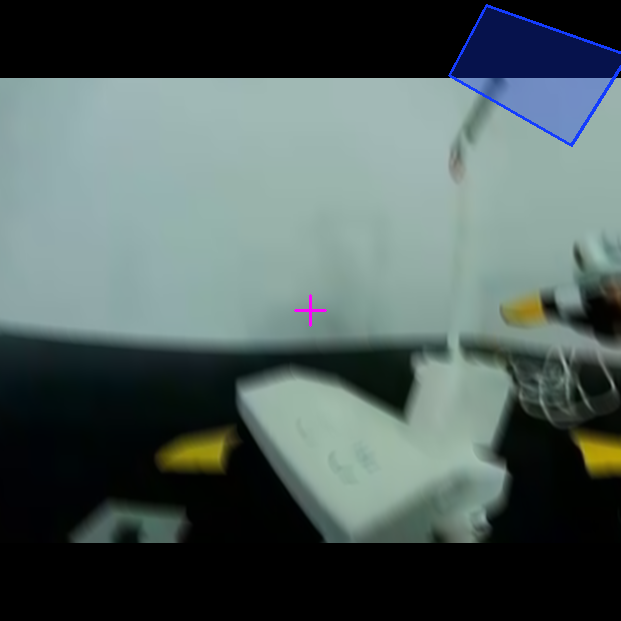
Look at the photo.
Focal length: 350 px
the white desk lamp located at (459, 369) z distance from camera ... 17 cm
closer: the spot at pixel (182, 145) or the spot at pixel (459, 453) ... the spot at pixel (459, 453)
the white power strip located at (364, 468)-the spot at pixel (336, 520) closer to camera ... the spot at pixel (336, 520)
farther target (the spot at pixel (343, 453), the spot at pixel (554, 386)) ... the spot at pixel (554, 386)
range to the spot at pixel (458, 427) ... 18 cm
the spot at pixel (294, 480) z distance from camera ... 17 cm
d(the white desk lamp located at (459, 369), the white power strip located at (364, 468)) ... 7 cm
